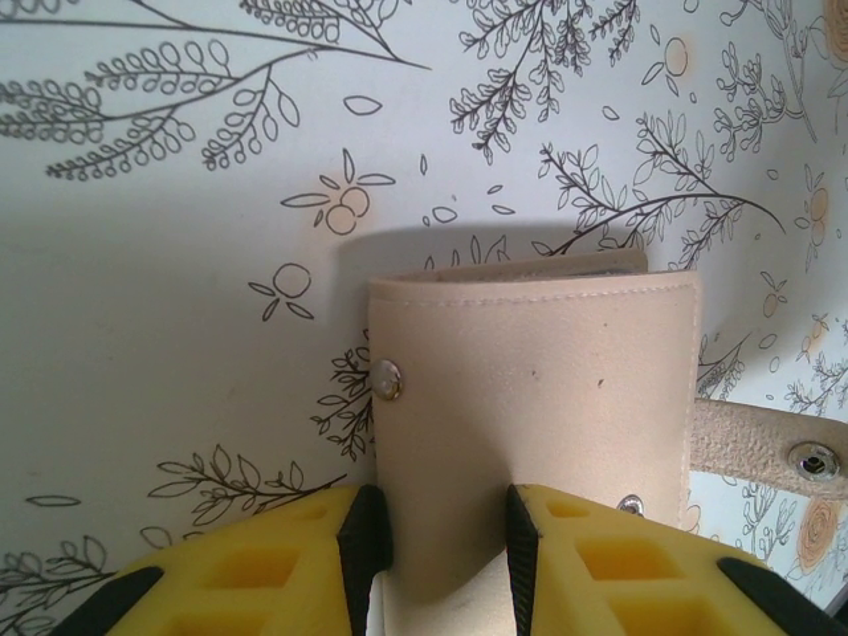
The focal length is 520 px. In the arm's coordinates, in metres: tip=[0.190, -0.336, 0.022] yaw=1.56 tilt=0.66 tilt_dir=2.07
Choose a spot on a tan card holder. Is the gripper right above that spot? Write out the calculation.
Tan card holder: pixel (530, 386)
Going straight down, the gripper lands at: (438, 507)
Gap right in the image ≈ 0.013 m
Gap up in the image ≈ 0.022 m
Image right, in the arm's axes = (cos(yaw), sin(yaw)) = (cos(1.56), sin(1.56)) = (0.011, 1.000)
Image up, in the arm's axes = (-sin(yaw), cos(yaw)) = (-1.000, 0.011)
Move = gap right × image right + gap up × image up = 0.013 × (0.011, 1.000) + 0.022 × (-1.000, 0.011) = (-0.022, 0.013) m
Target = tip + move = (0.190, -0.336) + (-0.022, 0.013) = (0.168, -0.323) m
Length of the move = √((-0.022)² + 0.013²) = 0.026 m
Lined up (within 0.02 m)? 0.026 ≥ 0.02, so no
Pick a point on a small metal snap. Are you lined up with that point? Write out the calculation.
Small metal snap: pixel (386, 379)
Going straight down, the gripper lands at: (438, 507)
Gap right in the image ≈ -0.010 m
Gap up in the image ≈ 0.025 m
Image right, in the arm's axes = (cos(yaw), sin(yaw)) = (cos(1.56), sin(1.56)) = (0.011, 1.000)
Image up, in the arm's axes = (-sin(yaw), cos(yaw)) = (-1.000, 0.011)
Move = gap right × image right + gap up × image up = -0.010 × (0.011, 1.000) + 0.025 × (-1.000, 0.011) = (-0.025, -0.010) m
Target = tip + move = (0.190, -0.336) + (-0.025, -0.010) = (0.165, -0.346) m
Length of the move = √((-0.025)² + (-0.010)²) = 0.027 m
Lined up (within 0.02 m)? 0.027 ≥ 0.02, so no
